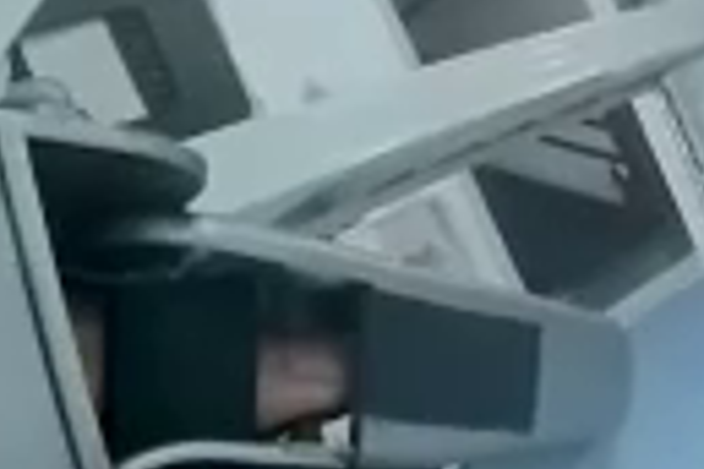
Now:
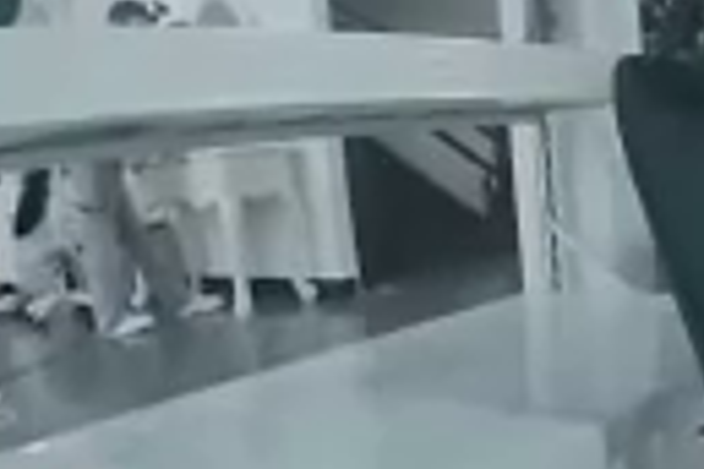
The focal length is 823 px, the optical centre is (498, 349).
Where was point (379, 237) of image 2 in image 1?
[533, 252]
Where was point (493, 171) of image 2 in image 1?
[619, 156]
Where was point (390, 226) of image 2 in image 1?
[540, 239]
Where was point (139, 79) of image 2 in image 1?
[382, 123]
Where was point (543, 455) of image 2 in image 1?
out of view
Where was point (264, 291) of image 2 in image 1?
hidden
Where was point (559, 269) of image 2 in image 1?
out of view
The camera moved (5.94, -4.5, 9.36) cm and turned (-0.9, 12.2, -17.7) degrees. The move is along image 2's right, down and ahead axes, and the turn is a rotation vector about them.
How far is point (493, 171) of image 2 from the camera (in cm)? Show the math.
In image 1: (619, 156)
Lens distortion: small
With the camera's turn undone = (619, 156) rotated by (0.9, -12.2, 17.7) degrees = (500, 164)
Disparity in x = 500 − 493 = 7 px, too small to triangulate
Depth by eye ≈ 430.5 cm
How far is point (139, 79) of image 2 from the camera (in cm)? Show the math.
In image 1: (382, 123)
Lens distortion: too large to triangulate
Depth by eye ≈ 42.1 cm
